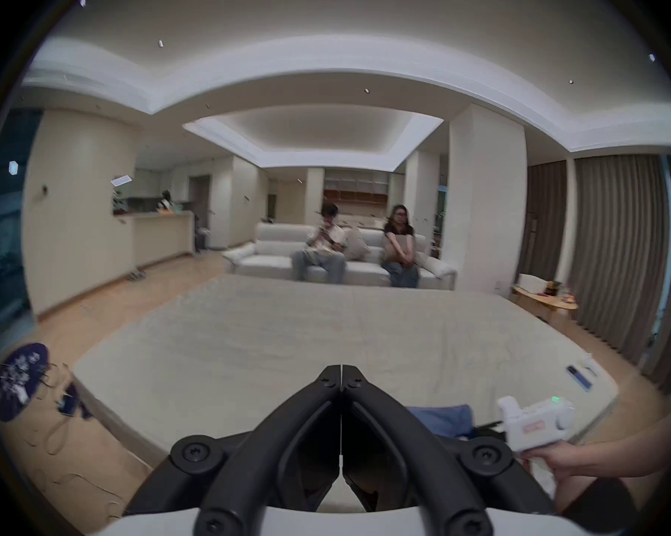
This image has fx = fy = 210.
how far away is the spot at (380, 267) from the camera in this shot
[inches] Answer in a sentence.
Measured from the camera, the spot at (380, 267) is 93.2in away.
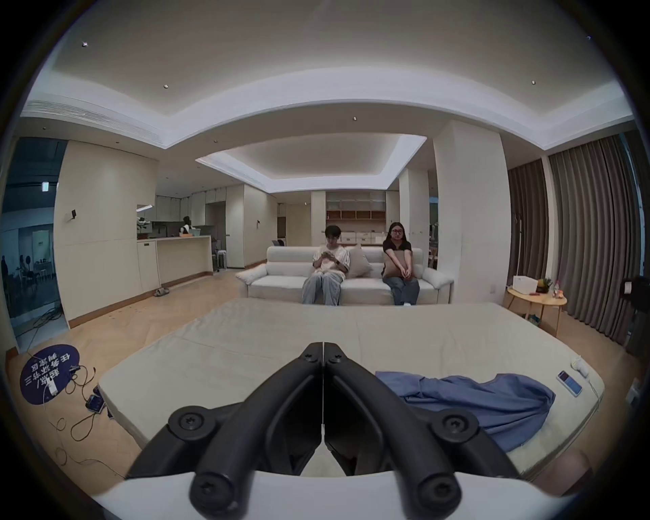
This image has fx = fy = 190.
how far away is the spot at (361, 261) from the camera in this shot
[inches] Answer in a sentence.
Measured from the camera, the spot at (361, 261) is 97.9in away.
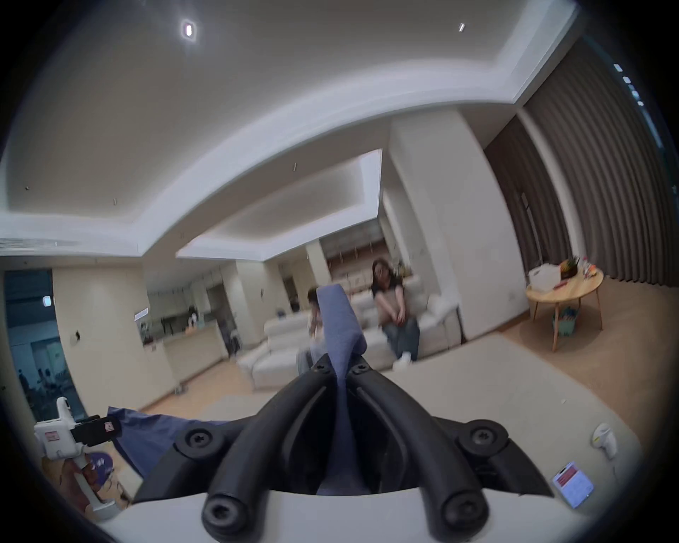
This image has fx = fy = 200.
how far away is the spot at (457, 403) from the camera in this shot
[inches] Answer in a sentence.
Measured from the camera, the spot at (457, 403) is 22.4in away.
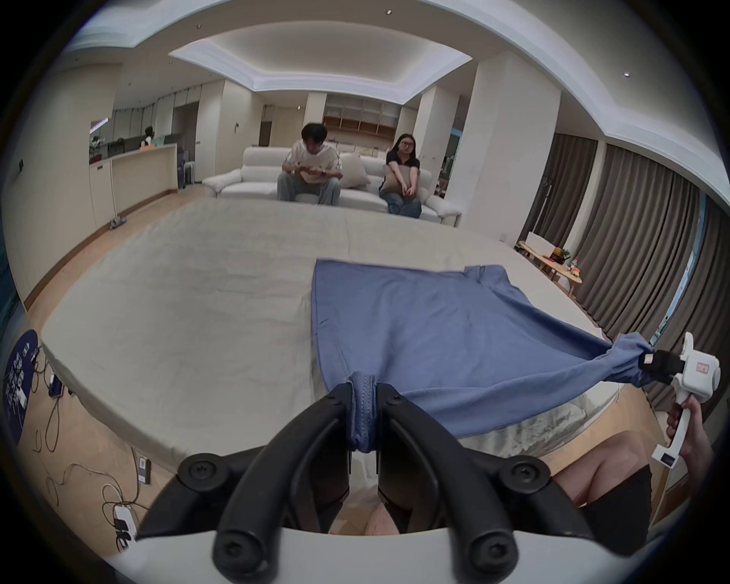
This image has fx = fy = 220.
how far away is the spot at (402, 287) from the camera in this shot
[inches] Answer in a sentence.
Measured from the camera, the spot at (402, 287) is 19.5in away.
